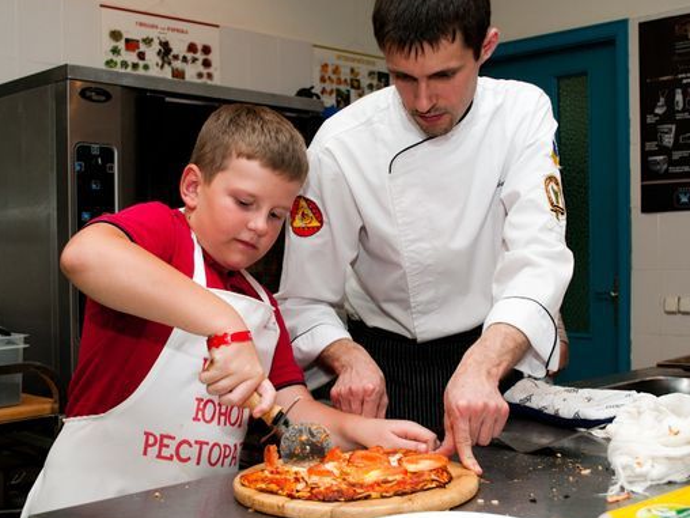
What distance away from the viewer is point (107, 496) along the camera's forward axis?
52.8 inches

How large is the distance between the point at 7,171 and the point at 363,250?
1.39 m

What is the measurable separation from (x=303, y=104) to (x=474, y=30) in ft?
5.38

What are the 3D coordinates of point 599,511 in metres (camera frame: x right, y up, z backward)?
(0.30, -0.30, -1.00)

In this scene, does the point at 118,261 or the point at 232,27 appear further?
the point at 232,27

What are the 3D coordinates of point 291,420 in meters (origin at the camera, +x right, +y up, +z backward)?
(-0.09, -0.27, -1.44)

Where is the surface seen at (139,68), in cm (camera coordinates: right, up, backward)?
(-86, 80, -359)

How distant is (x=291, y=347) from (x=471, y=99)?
59 centimetres

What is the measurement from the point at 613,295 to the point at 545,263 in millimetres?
2737

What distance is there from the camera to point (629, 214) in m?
3.96

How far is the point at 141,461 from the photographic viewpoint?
1.36 m

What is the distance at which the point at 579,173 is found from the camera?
424 centimetres

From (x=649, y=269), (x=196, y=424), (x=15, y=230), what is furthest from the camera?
(x=649, y=269)

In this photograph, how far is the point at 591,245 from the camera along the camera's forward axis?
4.15m

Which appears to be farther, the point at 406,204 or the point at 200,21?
the point at 200,21

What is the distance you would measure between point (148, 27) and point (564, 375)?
2.59 m

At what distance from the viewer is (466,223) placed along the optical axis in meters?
1.67

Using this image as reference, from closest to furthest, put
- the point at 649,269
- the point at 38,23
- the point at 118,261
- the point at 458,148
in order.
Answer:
the point at 118,261 < the point at 458,148 < the point at 38,23 < the point at 649,269

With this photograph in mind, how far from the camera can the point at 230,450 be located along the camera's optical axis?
4.74ft

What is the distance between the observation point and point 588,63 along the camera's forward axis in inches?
165

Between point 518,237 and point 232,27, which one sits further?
point 232,27

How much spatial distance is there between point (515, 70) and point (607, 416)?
343 cm

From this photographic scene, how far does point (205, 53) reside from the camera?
3821 mm
